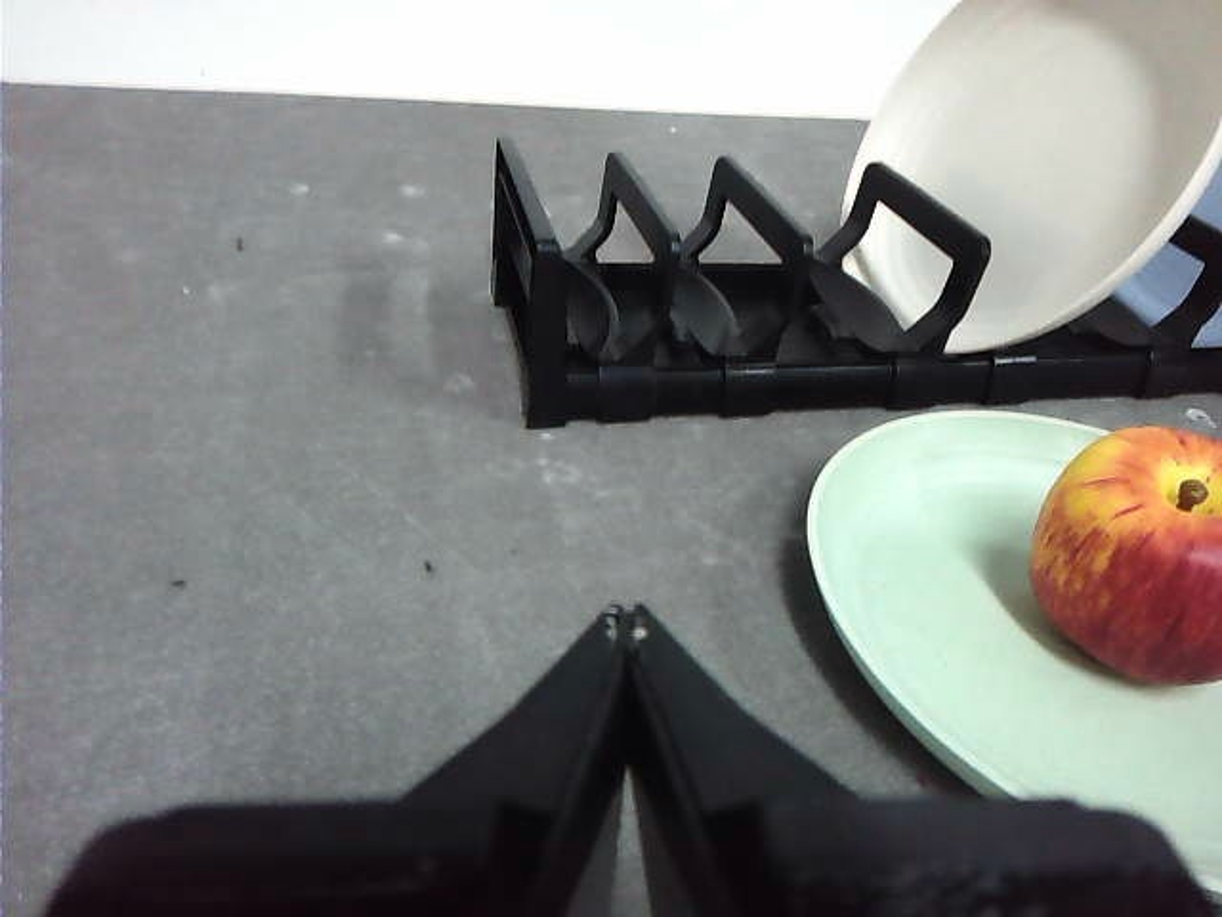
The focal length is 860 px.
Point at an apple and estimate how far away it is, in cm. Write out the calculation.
Location: (1127, 545)
Edge pixels: (1125, 430), (1125, 675)
Size in the image = 675 - 430 = 245 px
Physical size: about 7.3 cm
Distance from the camera = focal length * physical size / size in the image = 860 * 7.3 / 245 = 25.6 cm
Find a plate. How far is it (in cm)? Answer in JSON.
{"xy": [923, 511], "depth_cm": 32.5}
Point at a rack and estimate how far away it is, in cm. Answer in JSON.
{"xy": [722, 319], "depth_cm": 38.4}
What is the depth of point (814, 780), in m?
0.082
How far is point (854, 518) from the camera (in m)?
0.307
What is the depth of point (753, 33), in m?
0.743
